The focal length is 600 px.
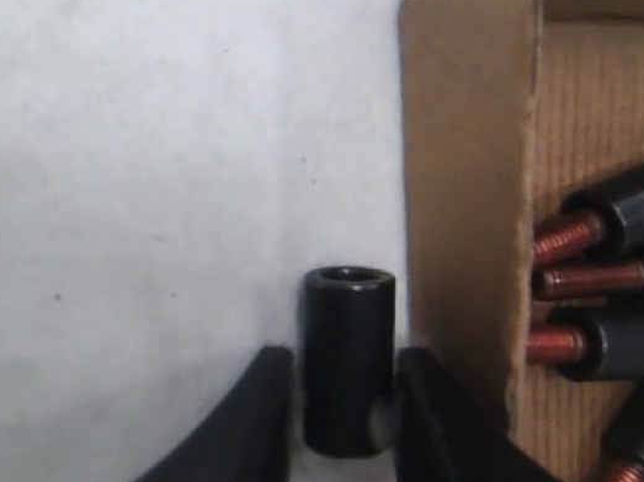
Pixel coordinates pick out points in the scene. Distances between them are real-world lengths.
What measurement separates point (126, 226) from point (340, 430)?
0.051m

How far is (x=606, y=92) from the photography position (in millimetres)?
140

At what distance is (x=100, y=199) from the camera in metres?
0.100

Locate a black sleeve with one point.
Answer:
[346,338]

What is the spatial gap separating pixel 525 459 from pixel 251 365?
0.156 ft

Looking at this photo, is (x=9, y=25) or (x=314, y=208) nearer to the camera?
(x=9, y=25)

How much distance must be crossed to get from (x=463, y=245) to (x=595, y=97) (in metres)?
0.062

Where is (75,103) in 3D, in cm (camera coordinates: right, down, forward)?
(-3.9, -2.2, 9.7)

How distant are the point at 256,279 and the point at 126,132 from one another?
0.114ft

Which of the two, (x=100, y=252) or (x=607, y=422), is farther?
(x=607, y=422)

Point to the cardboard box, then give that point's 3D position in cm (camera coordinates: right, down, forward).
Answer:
[463,202], at (2.5, -0.7, 10.4)

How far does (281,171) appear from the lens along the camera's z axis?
0.113 metres

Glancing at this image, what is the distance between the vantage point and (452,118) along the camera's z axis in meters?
0.103

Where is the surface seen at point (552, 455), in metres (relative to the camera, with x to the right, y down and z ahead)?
(0.057, 0.053, 0.149)

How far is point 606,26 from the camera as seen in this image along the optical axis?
137 millimetres

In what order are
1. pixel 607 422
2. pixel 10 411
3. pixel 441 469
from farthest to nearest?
pixel 607 422, pixel 10 411, pixel 441 469

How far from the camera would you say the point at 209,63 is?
0.104m

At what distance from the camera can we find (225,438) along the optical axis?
0.083 metres

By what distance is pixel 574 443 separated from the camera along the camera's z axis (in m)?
0.153
